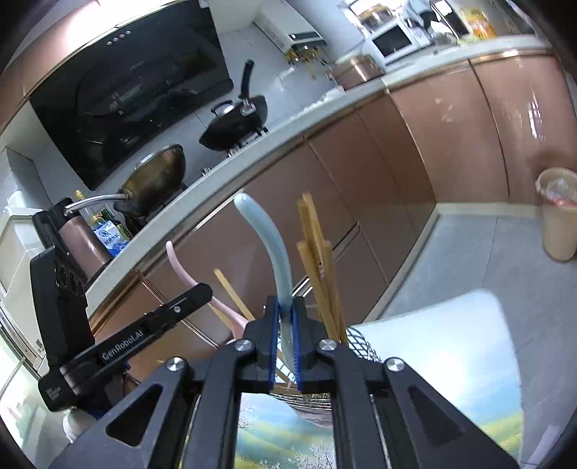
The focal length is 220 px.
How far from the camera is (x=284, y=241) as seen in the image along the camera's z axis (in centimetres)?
58.2

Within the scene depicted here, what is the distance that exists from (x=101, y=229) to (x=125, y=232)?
8.91 inches

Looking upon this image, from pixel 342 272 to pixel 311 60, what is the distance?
1474 millimetres

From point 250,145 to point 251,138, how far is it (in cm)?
33.3

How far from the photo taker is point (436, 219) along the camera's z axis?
3.285 feet

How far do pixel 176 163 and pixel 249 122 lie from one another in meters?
0.30

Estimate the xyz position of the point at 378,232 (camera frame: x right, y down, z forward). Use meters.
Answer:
(0.333, -0.040, 0.754)

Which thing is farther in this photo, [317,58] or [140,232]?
[317,58]

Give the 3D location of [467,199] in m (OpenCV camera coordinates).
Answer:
(0.907, -0.219, 0.815)

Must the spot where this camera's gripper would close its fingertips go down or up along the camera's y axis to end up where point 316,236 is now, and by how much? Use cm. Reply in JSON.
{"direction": "up", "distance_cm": 4.1}

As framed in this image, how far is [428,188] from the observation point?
93.5cm

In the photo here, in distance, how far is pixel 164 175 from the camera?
59.6 cm

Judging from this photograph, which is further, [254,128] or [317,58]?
[317,58]

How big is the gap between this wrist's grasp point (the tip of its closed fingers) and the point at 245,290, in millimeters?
436

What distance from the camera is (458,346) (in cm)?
20.3

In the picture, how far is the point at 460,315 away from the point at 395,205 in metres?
0.65

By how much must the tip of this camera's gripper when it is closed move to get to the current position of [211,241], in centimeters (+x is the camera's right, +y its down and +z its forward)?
(-17.3, -4.1, 36.5)

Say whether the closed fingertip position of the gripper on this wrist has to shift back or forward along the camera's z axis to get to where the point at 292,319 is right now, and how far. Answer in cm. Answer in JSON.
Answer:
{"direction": "back", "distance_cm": 2.7}

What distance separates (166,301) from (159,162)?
408 mm

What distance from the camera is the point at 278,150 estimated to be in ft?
1.79

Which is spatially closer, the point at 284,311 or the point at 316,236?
the point at 284,311

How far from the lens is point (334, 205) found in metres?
0.65

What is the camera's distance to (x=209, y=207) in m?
0.48

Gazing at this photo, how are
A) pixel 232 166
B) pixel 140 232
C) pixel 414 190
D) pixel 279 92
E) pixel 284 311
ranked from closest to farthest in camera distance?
pixel 284 311
pixel 140 232
pixel 232 166
pixel 414 190
pixel 279 92

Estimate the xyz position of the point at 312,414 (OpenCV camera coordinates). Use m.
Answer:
(0.031, 0.206, 0.206)

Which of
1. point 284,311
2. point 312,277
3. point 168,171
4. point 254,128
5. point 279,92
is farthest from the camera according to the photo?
point 279,92

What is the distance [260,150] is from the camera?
517mm
